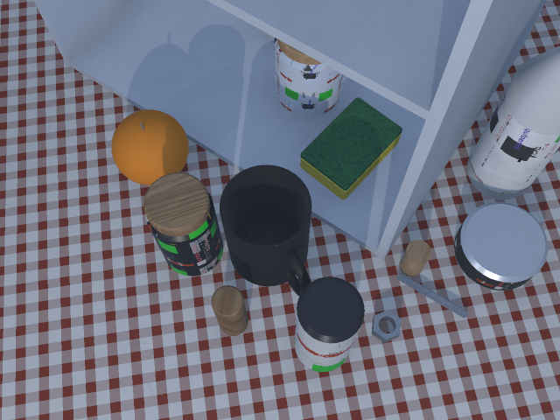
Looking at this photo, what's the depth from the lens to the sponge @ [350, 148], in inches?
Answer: 25.7
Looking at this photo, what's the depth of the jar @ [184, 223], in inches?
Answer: 20.9
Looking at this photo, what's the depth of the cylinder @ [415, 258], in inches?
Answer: 23.6
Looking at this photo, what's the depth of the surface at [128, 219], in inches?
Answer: 26.2
